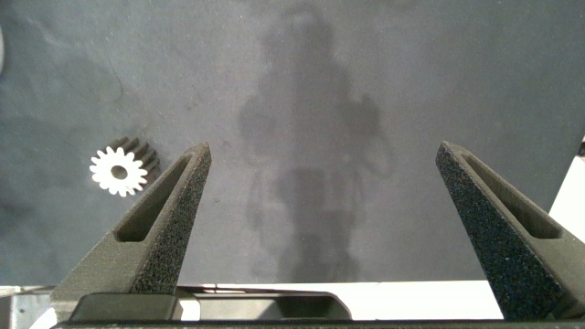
Work out how far the smaller gear located at (124, 169) is from the camera's viewpoint.
=> Depth: 28.1 cm.
I'm about to grab the smaller gear located at (124, 169). How wide is it?
=> Probably around 5.7 cm.
